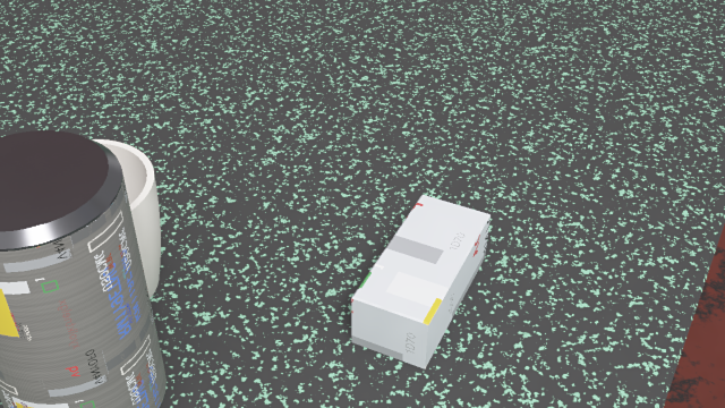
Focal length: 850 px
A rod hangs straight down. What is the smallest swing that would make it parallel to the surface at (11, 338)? approximately 0 deg
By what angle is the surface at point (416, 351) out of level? approximately 90 deg
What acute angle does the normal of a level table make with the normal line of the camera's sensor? approximately 51 deg
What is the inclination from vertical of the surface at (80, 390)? approximately 0 deg
